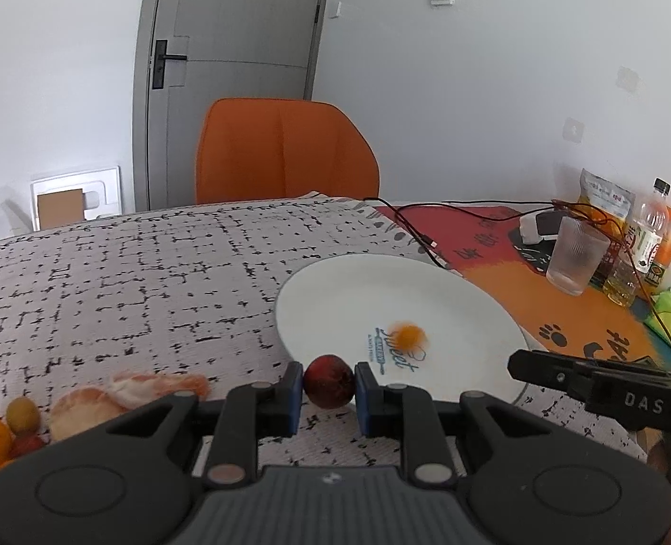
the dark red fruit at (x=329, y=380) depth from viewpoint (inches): 5.2
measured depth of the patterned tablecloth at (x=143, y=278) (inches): 12.3
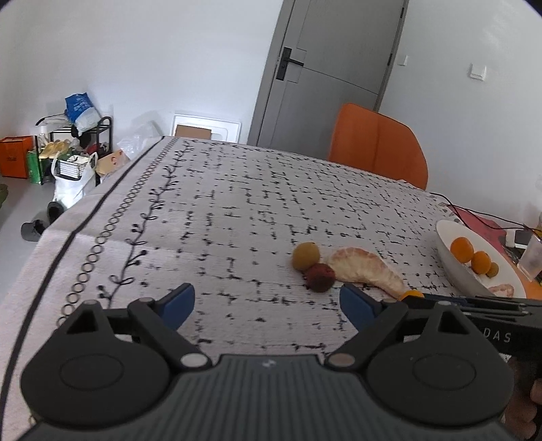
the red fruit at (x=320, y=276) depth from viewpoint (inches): 8.1
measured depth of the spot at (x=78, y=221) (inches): 7.8
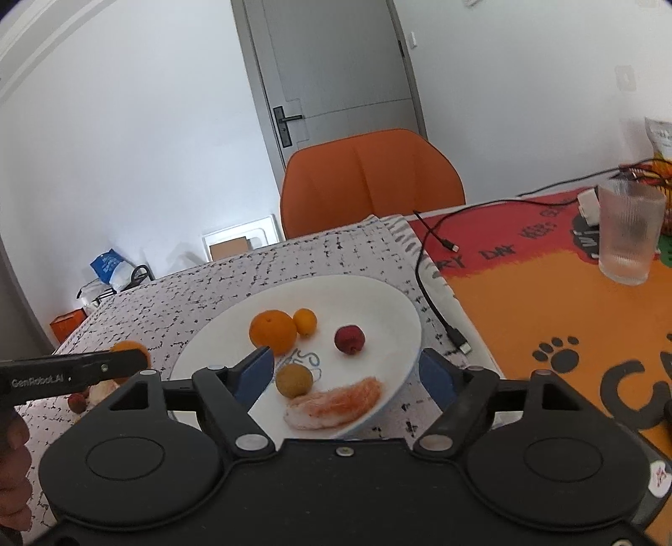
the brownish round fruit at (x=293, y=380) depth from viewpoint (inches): 8.4
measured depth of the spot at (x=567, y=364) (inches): 7.4
